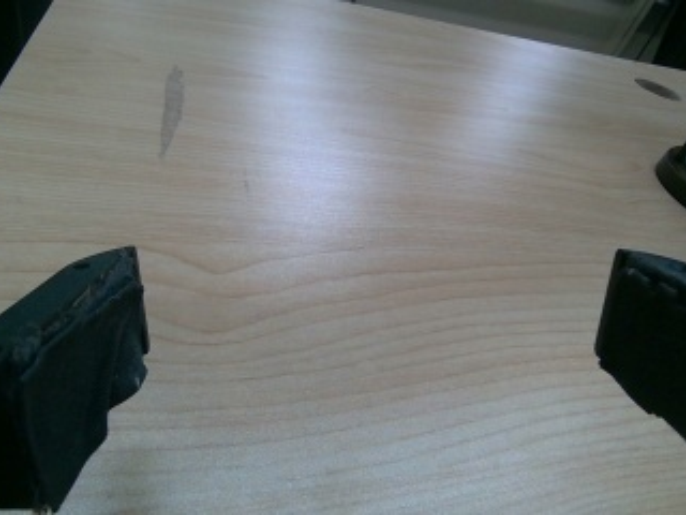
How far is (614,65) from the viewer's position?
1.716ft

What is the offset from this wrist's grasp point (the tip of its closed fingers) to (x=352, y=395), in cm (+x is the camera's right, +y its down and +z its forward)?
(-0.2, 3.8, 2.4)

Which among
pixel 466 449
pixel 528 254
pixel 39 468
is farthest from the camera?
pixel 528 254

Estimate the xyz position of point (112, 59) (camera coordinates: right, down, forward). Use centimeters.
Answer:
(-12.5, -10.7, 24.6)

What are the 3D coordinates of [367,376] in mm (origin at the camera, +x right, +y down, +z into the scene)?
(7, 36, 142)

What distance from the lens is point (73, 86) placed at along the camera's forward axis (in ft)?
0.711

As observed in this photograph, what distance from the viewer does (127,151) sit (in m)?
0.192

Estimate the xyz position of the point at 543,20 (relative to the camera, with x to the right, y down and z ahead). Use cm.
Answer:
(69.0, -81.8, 162.4)

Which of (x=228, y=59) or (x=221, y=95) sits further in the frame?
(x=228, y=59)

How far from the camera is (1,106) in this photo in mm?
192

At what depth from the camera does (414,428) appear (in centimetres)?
13.4

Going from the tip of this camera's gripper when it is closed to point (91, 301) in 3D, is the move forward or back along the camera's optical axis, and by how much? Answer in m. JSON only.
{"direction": "back", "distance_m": 0.042}

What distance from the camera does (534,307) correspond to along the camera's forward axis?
18.7 cm

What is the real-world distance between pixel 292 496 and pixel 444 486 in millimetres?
41

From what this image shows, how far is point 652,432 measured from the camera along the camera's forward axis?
0.512 ft

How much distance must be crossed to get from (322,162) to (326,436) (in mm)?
137

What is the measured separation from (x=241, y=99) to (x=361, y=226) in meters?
0.110

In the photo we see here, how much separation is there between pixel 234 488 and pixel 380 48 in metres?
0.342

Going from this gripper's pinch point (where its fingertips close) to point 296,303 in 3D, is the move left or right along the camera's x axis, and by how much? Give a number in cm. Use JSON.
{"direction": "left", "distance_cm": 2.1}

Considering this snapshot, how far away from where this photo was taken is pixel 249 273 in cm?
16.0

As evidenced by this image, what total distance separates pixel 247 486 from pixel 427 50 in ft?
1.231

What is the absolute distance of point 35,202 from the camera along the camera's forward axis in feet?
0.517

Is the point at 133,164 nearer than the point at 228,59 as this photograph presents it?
Yes

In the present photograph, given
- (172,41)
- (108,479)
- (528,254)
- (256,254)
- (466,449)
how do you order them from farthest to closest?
(172,41)
(528,254)
(256,254)
(466,449)
(108,479)

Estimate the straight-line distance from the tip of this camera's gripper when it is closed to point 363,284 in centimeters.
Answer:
5.9

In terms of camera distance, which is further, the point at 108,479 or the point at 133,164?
the point at 133,164

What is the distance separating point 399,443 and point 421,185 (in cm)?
13.7
